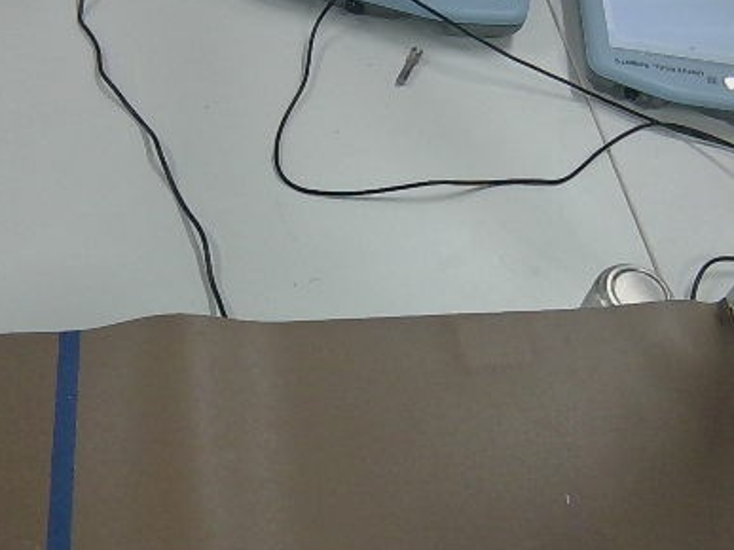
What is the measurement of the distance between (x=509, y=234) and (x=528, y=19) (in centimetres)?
26.4

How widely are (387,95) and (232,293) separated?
237 millimetres

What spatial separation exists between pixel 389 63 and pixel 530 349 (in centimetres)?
36.5

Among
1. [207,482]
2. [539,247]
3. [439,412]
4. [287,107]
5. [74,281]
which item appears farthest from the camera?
[287,107]

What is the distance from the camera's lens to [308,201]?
2.162ft

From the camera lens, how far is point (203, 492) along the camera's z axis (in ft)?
1.340

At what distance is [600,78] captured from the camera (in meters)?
0.783

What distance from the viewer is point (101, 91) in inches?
27.24

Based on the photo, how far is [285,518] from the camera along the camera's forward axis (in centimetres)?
40.7

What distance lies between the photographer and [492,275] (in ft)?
2.109

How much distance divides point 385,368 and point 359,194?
23.8cm

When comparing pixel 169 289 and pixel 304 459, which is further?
pixel 169 289

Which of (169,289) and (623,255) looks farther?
(623,255)

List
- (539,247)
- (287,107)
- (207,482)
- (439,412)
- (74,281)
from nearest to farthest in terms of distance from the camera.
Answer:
(207,482) → (439,412) → (74,281) → (539,247) → (287,107)

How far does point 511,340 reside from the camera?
0.481 m

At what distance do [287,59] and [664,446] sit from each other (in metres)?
0.453

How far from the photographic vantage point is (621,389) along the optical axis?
0.473 m

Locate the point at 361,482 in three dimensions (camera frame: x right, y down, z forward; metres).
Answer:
(-0.003, 0.099, 0.422)

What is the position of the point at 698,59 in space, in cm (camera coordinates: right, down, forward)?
(29.4, -19.1, 77.4)

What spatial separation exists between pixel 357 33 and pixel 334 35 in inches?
0.83

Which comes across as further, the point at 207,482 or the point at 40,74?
the point at 40,74

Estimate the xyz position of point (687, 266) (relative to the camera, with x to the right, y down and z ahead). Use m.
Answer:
(0.248, -0.007, 0.675)

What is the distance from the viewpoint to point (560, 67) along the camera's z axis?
0.791m
